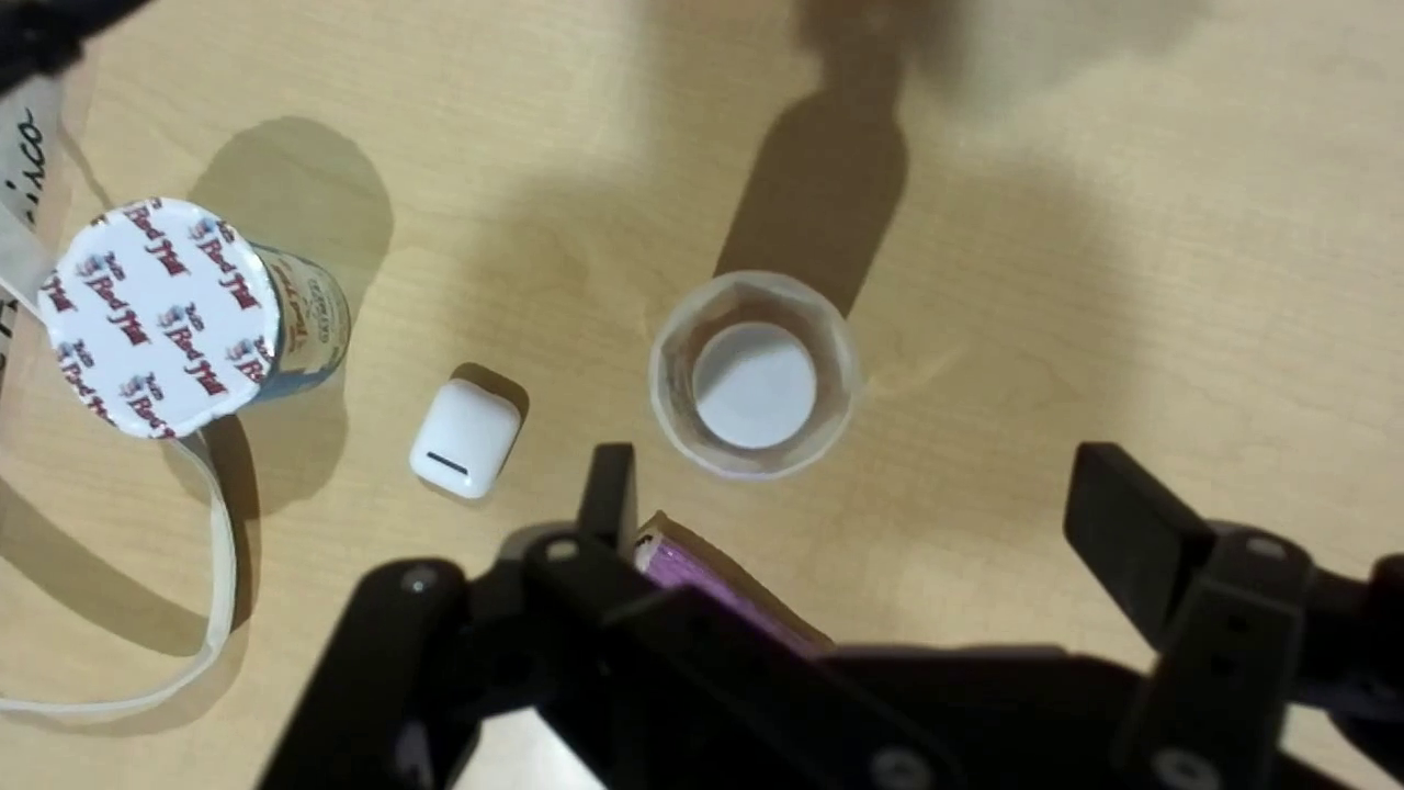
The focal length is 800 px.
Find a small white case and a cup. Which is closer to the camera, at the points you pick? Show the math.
Small white case: at (470, 426), depth ≈ 39.1 cm
Cup: at (197, 319), depth ≈ 32.8 cm
Comparison: 32.8 < 39.1
Closer to the camera: cup
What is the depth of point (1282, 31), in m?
0.38
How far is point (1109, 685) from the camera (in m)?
0.09
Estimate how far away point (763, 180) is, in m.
0.39
